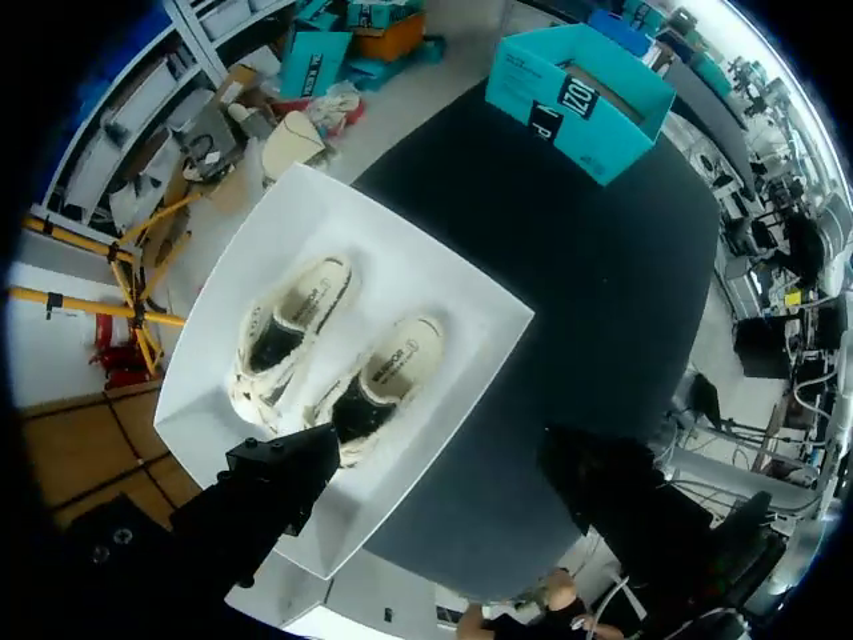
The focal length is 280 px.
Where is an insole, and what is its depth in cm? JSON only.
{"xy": [407, 359], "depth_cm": 34.3}
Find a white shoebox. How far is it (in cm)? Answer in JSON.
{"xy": [309, 216], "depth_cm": 32.6}
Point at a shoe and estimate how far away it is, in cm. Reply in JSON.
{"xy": [387, 379], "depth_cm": 34.1}
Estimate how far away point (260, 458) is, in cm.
6.2
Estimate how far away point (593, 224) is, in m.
0.406
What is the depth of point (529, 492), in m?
0.371
